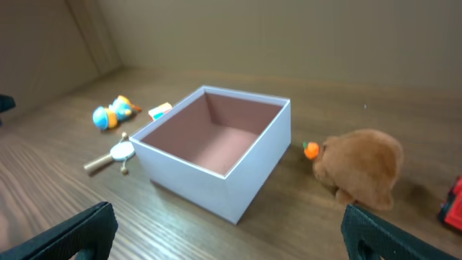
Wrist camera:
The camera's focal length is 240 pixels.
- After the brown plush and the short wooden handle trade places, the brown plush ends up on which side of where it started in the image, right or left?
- left
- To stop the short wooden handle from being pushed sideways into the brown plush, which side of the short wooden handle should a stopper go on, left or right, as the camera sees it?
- right
